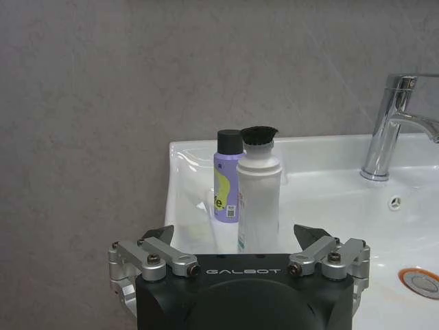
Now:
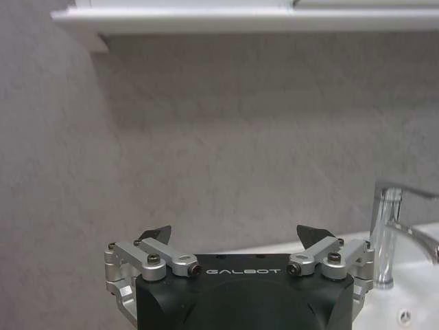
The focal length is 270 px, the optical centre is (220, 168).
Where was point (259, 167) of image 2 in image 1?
[273, 54]
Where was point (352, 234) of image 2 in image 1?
[356, 136]
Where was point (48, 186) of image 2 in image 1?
[57, 52]
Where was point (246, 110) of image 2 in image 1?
out of view
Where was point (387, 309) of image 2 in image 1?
[380, 195]
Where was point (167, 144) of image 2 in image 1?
[180, 17]
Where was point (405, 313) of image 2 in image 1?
[396, 199]
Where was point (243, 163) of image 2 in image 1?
[257, 48]
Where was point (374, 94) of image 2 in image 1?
out of view
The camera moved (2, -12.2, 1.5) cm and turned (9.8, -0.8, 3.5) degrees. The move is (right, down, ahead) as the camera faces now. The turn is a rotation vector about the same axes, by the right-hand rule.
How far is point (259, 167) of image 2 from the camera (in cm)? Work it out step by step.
Match in image 1: (273, 54)
Lens distortion: small
Corrected for the turn = (273, 54) rotated by (-9.8, 0.8, -3.5) degrees = (269, 102)
Shift in y = 102 − 167 = -65 px
Pixels from centre = 102 − 168 = -66 px
Depth = (focal length × move down − pixels from centre × move ahead) ÷ shift = (270 × (-12.2) − (-66) × 1.5) ÷ (-65) = (-3294 − (-99)) ÷ (-65) = -3195 ÷ (-65) = 49.2 cm
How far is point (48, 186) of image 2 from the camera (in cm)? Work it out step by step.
Match in image 1: (57, 52)
Lens distortion: small
Corrected for the turn = (57, 52) rotated by (-9.8, 0.8, -3.5) degrees = (65, 113)
Shift in y = 113 − 186 = -73 px
Pixels from centre = 113 − 168 = -55 px
Depth = (focal length × move down − pixels from centre × move ahead) ÷ shift = (270 × (-12.2) − (-55) × 1.5) ÷ (-73) = (-3294 − (-82.5)) ÷ (-73) = -3211.5 ÷ (-73) = 44.0 cm
